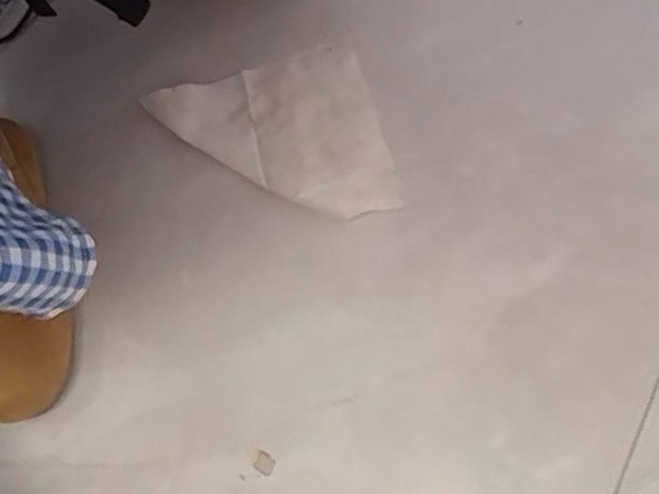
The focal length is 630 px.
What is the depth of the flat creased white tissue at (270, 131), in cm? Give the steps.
Endpoints: (146, 111), (356, 52)
Physical span ≈ 15.4 cm
Apparent span = √((356 − 146)² + (111 − 52)²) = 218 px
Depth = focal length × physical span ÷ apparent span = 630 × 15.4 ÷ 218 = 44.5 cm
